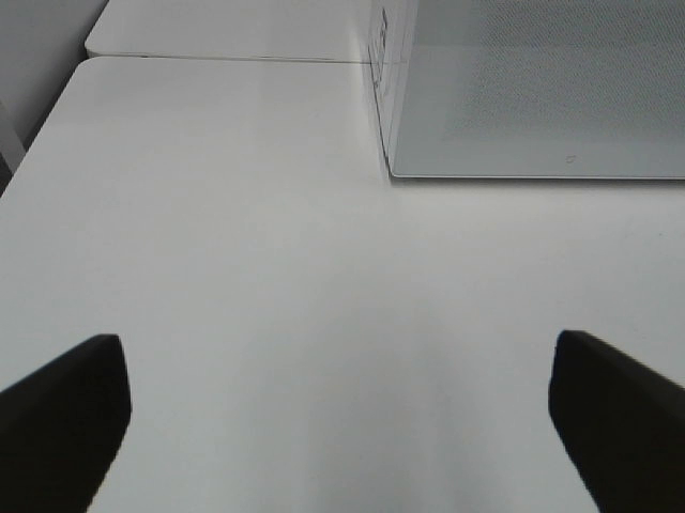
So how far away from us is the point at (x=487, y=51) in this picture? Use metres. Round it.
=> The point at (x=487, y=51) sits about 0.41 m away.
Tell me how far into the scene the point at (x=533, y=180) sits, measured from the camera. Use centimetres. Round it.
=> The depth is 53 cm.
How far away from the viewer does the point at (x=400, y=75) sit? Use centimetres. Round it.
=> It's 45 cm away.
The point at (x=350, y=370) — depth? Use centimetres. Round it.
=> It's about 38 cm away.
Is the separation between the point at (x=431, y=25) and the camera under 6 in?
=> No
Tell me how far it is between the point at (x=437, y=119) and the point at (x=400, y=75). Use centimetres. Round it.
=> Straight line: 5 cm.
